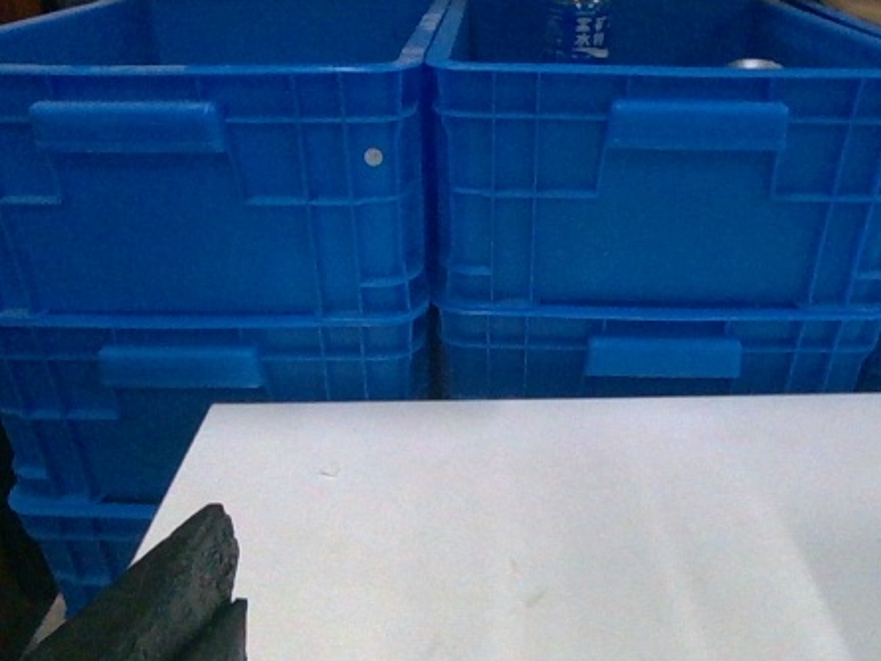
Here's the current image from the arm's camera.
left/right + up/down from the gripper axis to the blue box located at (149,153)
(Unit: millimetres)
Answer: 206 to the left, 63 down
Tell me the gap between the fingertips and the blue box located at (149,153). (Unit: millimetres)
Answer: 436
